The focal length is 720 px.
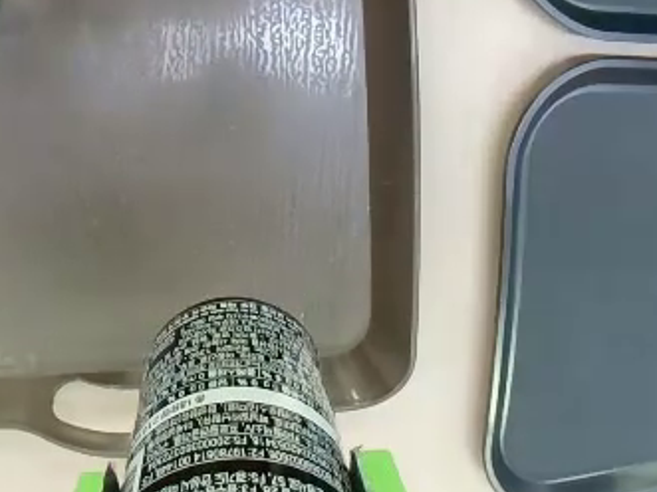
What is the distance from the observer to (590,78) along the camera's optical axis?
344 millimetres

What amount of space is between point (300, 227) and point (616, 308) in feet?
0.62

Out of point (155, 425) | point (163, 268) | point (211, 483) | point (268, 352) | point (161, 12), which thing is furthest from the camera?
point (163, 268)

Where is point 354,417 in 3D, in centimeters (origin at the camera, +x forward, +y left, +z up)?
(38.7, -1.6, -9.3)

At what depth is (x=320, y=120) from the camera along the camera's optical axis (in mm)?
333

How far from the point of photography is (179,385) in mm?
150

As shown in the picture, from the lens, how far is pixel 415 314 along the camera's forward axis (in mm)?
351

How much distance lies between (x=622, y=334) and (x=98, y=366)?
0.29 m

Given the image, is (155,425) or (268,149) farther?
(268,149)

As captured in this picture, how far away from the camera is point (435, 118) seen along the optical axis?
342 millimetres

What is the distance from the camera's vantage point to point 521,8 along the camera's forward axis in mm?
331

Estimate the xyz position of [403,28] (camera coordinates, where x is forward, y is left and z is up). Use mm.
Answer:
(309, -35, 96)

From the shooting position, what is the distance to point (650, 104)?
1.160ft

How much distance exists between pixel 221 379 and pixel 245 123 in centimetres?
19.9

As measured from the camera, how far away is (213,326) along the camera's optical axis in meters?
0.17

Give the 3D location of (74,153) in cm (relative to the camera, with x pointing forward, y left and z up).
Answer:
(32.1, 11.8, 4.4)

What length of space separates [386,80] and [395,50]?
0.049 ft

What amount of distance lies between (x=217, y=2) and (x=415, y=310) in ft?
0.57

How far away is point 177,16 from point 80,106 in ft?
0.20

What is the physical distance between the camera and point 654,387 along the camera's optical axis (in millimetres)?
412

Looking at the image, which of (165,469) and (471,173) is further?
(471,173)

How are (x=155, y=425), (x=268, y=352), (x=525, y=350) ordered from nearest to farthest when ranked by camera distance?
(x=155, y=425) < (x=268, y=352) < (x=525, y=350)

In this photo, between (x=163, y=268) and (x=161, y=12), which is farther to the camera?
(x=163, y=268)
